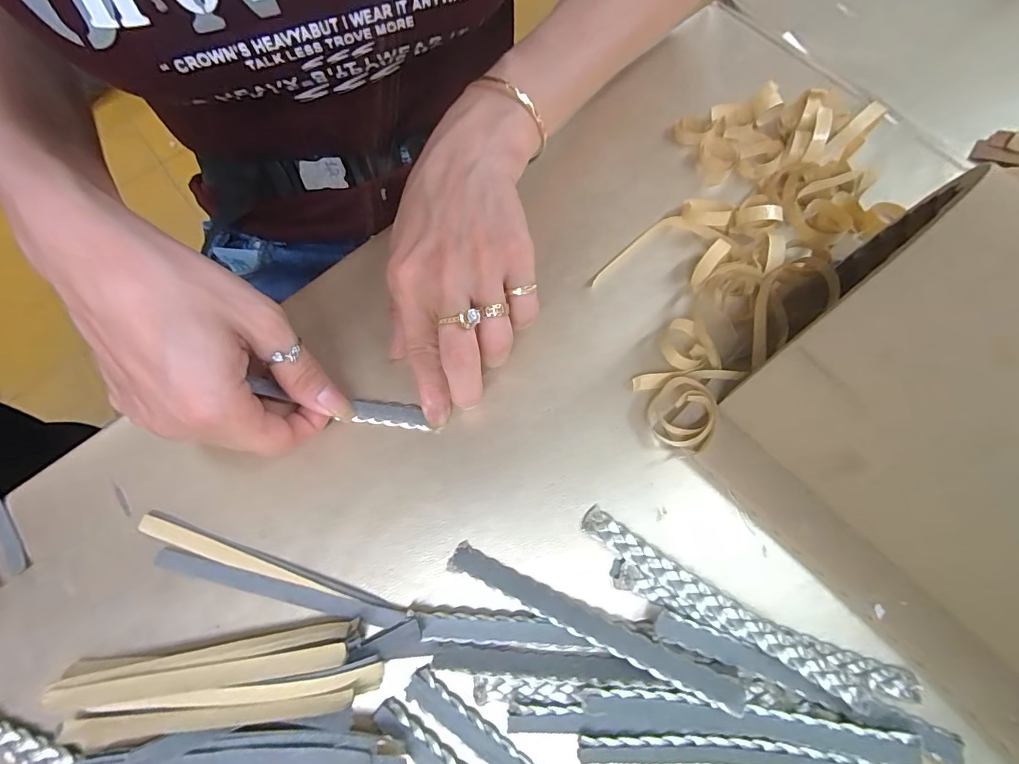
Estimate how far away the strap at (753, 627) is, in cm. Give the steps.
Edges: (580, 523), (918, 702)
Physical span ≈ 17.6 cm
Span in pixels = √((918 - 580)² + (702 - 523)²) = 382 px
Focal length ≈ 440 px
Depth = focal length × physical span / span in pixels = 440 × 17.6 / 382 = 20.3 cm
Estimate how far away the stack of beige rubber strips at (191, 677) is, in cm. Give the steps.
Edges: (60, 713), (377, 657)
Physical span ≈ 14.5 cm
Span in pixels = √((377 - 60)² + (713 - 657)²) = 322 px
Depth = focal length × physical span / span in pixels = 440 × 14.5 / 322 = 19.8 cm
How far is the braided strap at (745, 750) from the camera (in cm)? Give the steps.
Edges: (577, 758), (862, 758)
Physical span ≈ 12.2 cm
Span in pixels = 862 - 577 = 285 px
Depth = focal length × physical span / span in pixels = 440 × 12.2 / 285 = 18.8 cm
